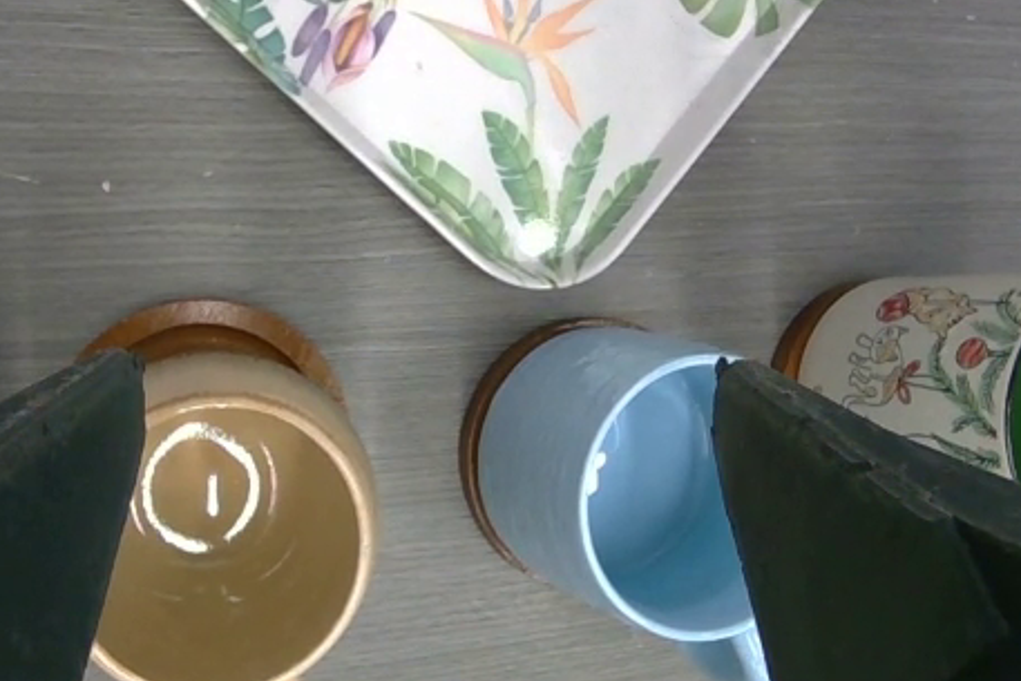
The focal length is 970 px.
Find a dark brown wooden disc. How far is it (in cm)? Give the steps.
Position in the image: (182, 327)
Edge pixels: (118, 323), (327, 359)
Size in the image = sqrt((327 - 118)^2 + (359 - 323)^2) = 212 px
Real size ≈ 7.6 cm
Depth = focal length * real size / size in the image = 970 * 7.6 / 212 = 34.8 cm
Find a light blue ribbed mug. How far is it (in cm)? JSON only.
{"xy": [611, 405], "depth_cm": 29.8}
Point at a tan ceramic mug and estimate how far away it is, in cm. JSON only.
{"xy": [249, 545], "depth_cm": 32.5}
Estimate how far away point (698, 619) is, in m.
0.309
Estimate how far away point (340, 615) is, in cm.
27.2
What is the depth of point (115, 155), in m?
0.351
